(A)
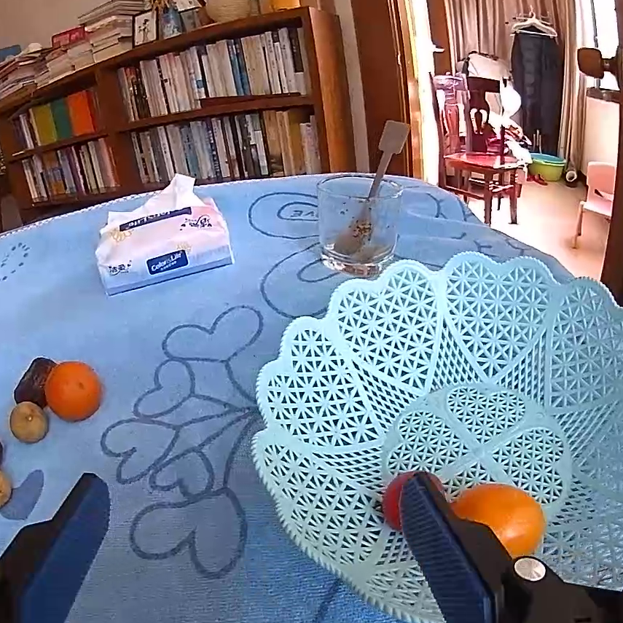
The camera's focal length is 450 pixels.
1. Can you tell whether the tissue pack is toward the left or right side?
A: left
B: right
A
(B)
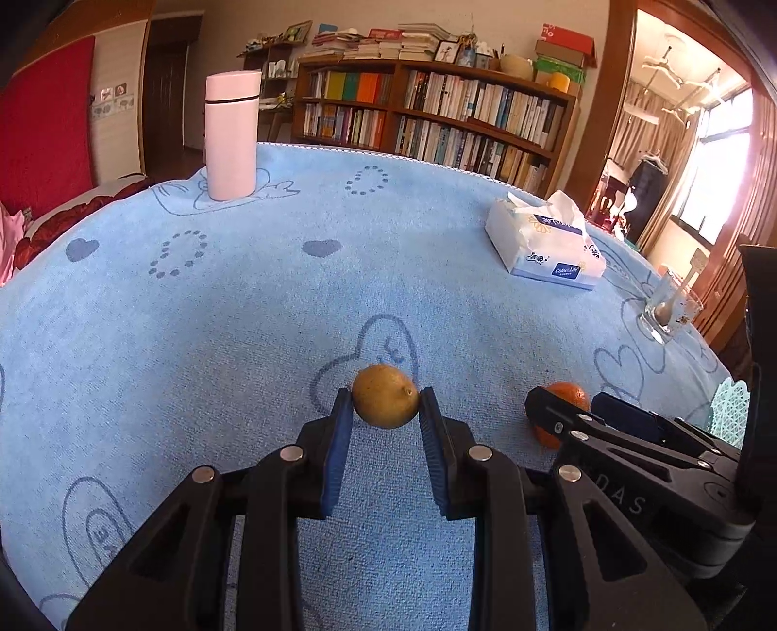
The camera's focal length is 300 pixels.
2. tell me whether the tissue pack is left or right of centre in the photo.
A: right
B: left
A
